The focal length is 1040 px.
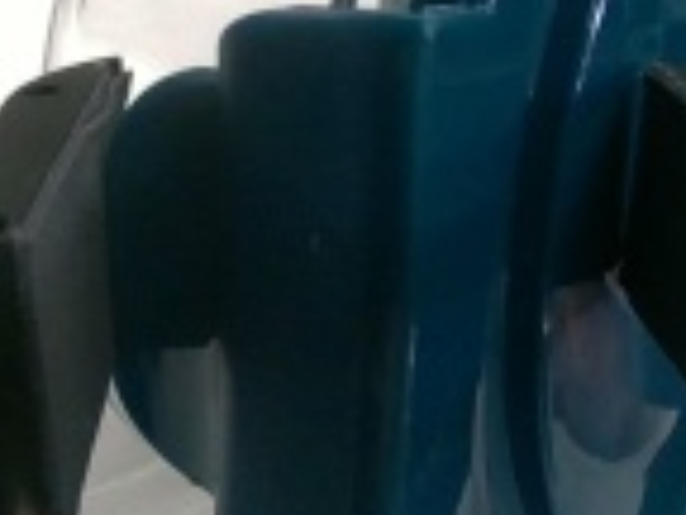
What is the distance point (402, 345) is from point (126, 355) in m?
0.03

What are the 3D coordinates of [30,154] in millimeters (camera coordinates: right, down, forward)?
(-27, -9, 88)

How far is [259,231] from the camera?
8.8cm

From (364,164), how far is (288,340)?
17 millimetres

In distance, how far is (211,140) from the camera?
0.09m

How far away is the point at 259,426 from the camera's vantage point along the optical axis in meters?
0.09

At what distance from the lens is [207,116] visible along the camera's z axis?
0.09 metres

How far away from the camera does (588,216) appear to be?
108 mm

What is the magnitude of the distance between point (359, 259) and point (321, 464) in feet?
0.06

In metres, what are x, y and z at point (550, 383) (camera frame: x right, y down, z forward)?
(0.022, 0.013, 0.113)

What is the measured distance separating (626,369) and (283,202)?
74 millimetres

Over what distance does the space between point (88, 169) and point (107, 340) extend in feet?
0.06

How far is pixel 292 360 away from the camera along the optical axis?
0.09 metres

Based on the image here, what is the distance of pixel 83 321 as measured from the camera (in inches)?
3.59

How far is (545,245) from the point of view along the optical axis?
101 millimetres

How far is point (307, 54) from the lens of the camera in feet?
0.27

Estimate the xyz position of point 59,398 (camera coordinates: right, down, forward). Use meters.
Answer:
(-0.023, 0.011, 0.083)
